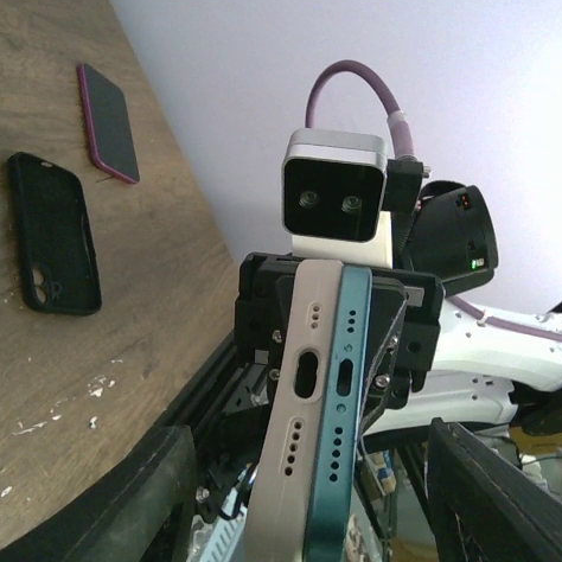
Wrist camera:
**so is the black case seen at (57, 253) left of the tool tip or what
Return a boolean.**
true

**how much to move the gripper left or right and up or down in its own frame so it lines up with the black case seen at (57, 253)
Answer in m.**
left 0.23 meters / down 0.08 meters

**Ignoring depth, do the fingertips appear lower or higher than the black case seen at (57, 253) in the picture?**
lower

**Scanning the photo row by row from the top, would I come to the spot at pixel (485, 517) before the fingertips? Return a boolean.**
false

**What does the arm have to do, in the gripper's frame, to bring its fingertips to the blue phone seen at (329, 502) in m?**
right 0.00 meters / down 0.01 meters / back 0.00 meters

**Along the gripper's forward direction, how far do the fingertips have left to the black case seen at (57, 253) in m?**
approximately 0.32 meters

